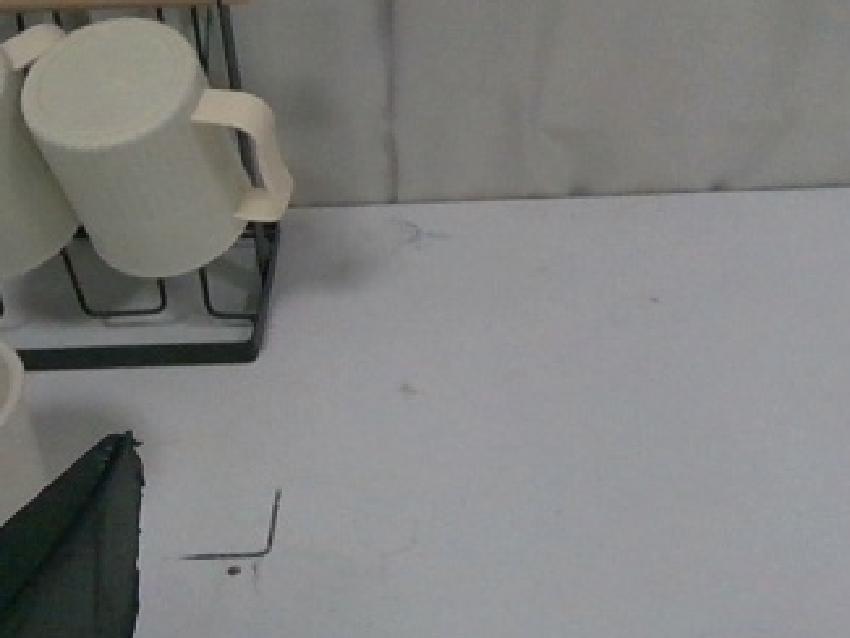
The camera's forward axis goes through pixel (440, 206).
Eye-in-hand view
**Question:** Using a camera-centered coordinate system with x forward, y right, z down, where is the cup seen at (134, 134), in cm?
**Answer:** (41.5, -12.2, -2.9)

